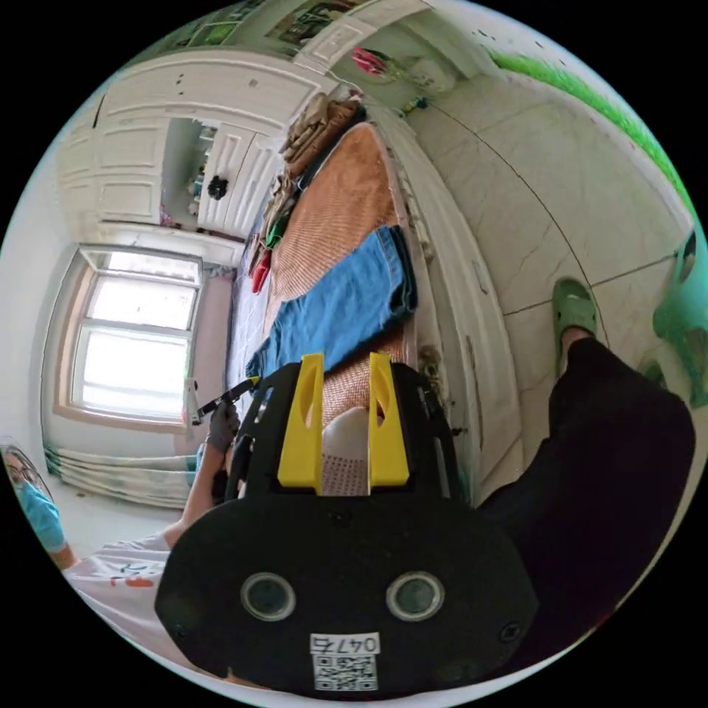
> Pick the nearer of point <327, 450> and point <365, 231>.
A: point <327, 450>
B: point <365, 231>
A
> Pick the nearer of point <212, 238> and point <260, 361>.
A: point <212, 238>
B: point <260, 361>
B
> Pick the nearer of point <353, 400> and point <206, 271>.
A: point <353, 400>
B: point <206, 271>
A
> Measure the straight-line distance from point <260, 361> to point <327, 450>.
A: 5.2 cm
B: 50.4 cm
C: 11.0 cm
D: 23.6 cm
B
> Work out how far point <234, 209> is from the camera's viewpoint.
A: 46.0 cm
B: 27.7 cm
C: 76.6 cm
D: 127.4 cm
D
